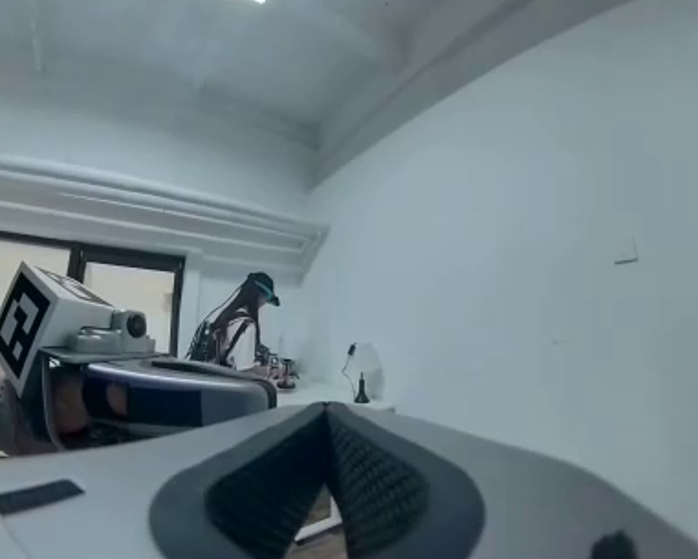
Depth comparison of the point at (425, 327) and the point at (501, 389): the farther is the point at (425, 327).
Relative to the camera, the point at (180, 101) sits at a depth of 6.4 ft.
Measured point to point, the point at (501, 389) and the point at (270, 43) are 9.2 ft apart.
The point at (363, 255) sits 6.5 ft from the camera.
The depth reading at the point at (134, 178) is 4.7 ft.
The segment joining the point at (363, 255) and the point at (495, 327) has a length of 3.4 ft.
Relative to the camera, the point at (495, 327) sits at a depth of 4.0 ft.
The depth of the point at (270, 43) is 5.8 ft.
